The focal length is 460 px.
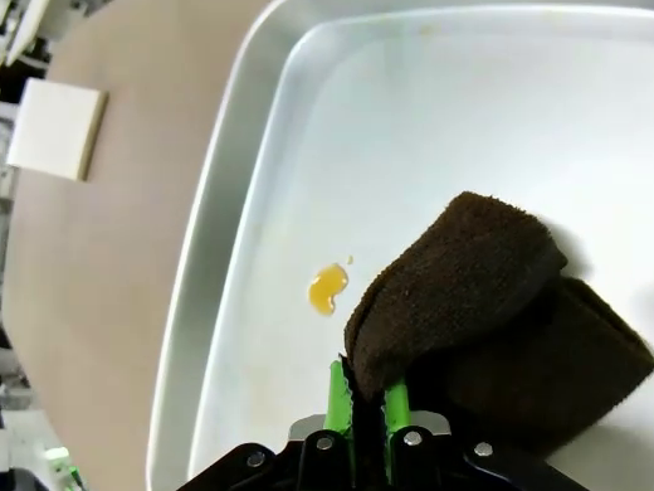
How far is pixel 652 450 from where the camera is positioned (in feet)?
0.393

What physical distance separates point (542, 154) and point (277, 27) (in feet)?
0.568

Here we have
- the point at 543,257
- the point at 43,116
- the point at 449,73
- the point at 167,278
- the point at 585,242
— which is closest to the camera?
the point at 543,257

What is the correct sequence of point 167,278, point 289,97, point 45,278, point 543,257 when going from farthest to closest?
1. point 45,278
2. point 167,278
3. point 289,97
4. point 543,257

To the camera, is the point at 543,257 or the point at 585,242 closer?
the point at 543,257

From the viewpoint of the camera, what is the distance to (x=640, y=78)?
139 millimetres

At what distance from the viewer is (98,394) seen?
399 millimetres

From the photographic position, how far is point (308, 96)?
0.830 ft

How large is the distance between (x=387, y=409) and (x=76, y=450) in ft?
1.609

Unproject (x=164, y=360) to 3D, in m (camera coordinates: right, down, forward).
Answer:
(-0.099, 0.069, 0.261)

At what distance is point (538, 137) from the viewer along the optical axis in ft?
0.543

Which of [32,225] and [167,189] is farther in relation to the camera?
[32,225]

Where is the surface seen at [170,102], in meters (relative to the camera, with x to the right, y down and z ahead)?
(-0.135, -0.122, 0.367)

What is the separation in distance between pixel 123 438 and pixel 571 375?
367 millimetres

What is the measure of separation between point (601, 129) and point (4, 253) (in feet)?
7.408

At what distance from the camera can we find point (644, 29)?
0.137m

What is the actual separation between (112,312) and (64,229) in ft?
0.663

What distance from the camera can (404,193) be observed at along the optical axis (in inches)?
8.01

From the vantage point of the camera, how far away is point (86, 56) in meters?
0.593

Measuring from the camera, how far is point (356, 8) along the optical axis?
229 millimetres

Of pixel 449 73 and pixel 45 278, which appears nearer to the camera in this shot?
pixel 449 73

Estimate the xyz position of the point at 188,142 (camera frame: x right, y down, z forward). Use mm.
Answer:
(-106, -78, 334)

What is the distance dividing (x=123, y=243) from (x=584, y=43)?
14.84 inches
